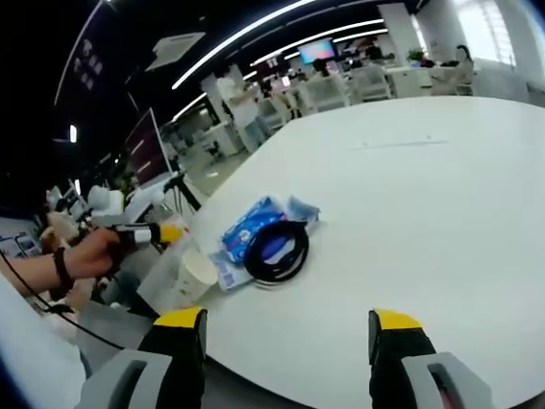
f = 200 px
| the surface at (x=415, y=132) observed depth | 46.9 centimetres |
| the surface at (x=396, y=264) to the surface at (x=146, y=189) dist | 84.2 centimetres |
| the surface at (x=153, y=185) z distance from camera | 67.9 centimetres |
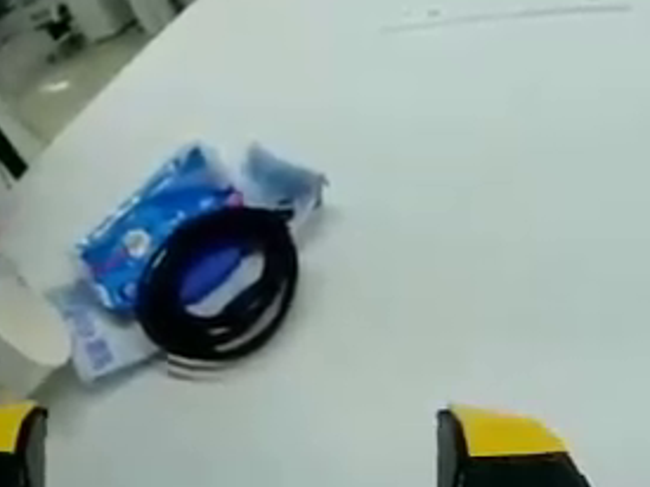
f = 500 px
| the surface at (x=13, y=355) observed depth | 25.3 centimetres |
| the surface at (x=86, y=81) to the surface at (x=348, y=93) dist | 314.2 centimetres |
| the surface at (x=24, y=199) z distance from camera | 52.6 centimetres |
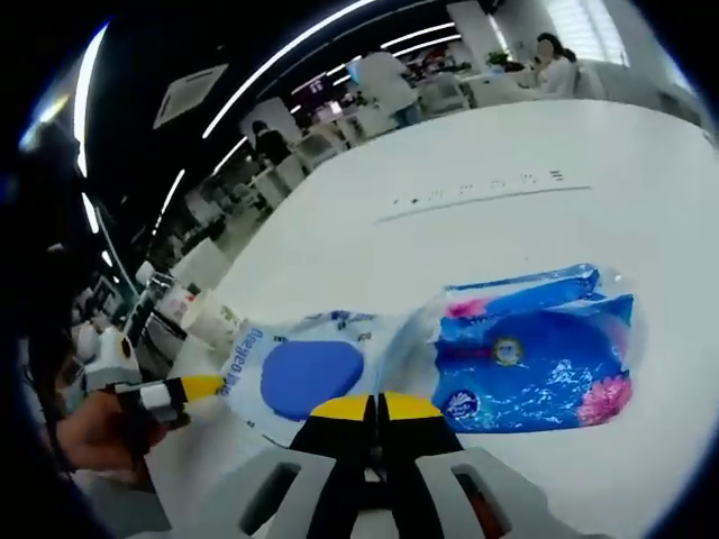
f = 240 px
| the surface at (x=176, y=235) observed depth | 367.7 centimetres |
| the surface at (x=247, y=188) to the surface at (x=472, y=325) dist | 438.6 centimetres |
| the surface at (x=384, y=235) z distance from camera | 29.2 centimetres |
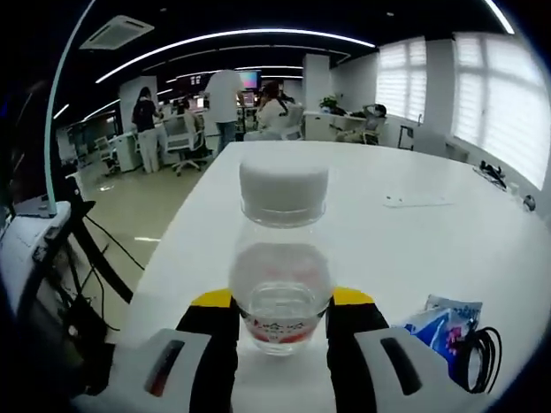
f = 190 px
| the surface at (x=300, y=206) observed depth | 6.2 centimetres |
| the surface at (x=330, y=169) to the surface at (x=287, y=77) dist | 646.8 centimetres |
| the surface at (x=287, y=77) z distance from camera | 533.6 centimetres |
